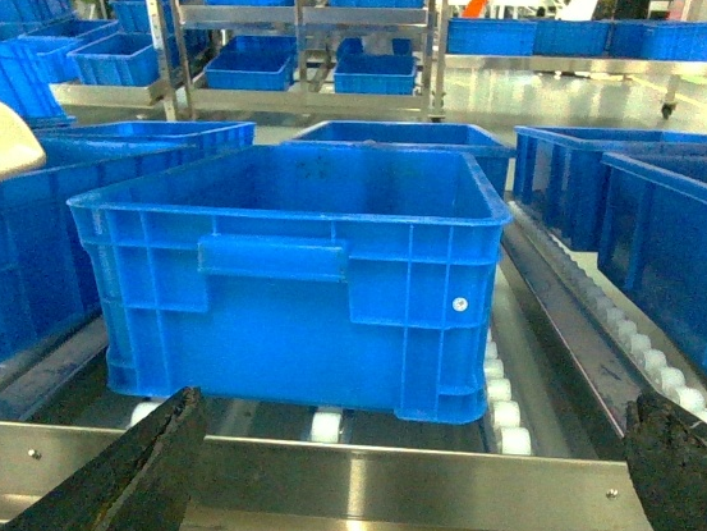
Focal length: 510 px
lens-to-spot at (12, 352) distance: 48.1 centimeters
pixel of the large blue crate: (294, 283)
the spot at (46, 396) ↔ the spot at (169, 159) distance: 40.9 centimeters
